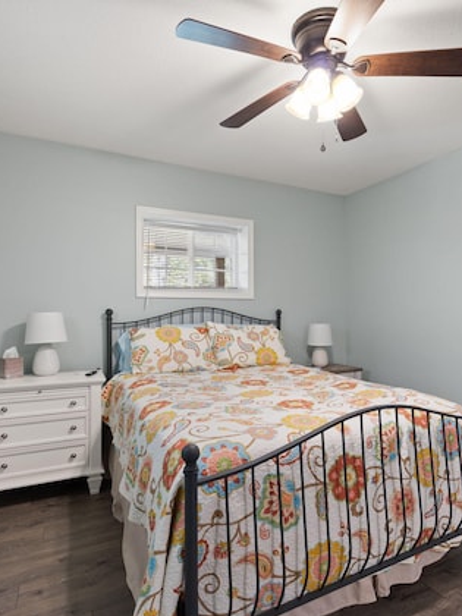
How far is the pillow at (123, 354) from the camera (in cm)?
307.1
